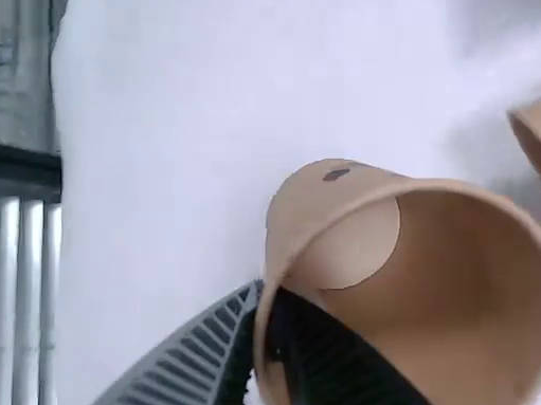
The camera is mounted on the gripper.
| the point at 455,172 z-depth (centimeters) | 23.2 |
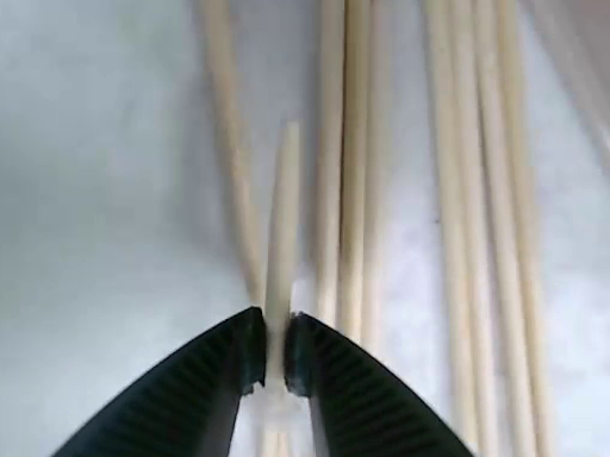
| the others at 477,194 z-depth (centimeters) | 13.6 |
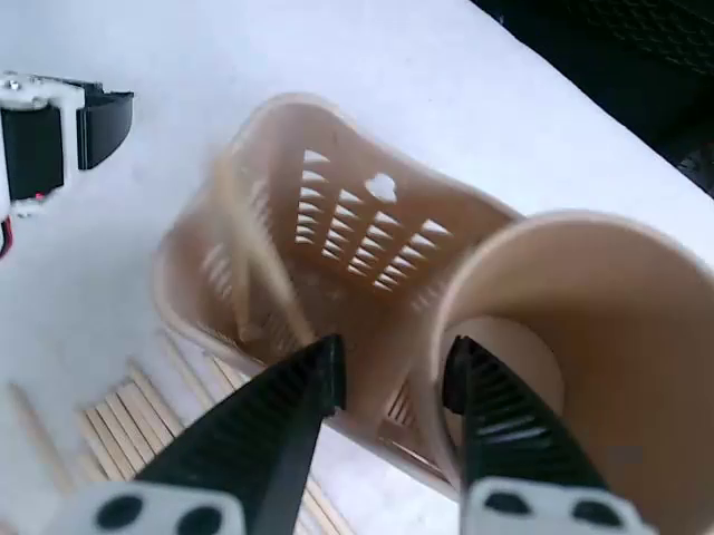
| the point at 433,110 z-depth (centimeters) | 34.5 |
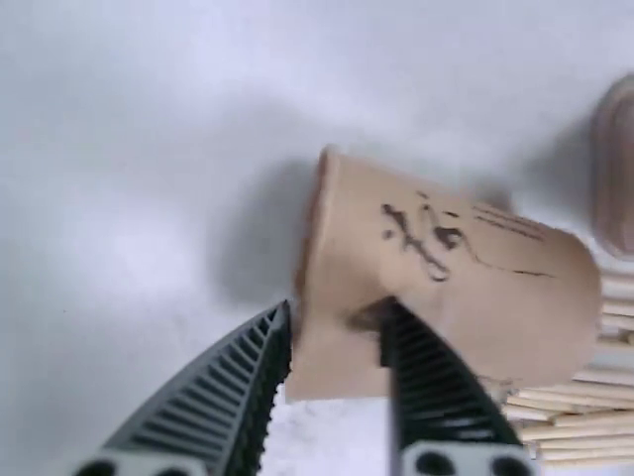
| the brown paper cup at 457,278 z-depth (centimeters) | 13.4 |
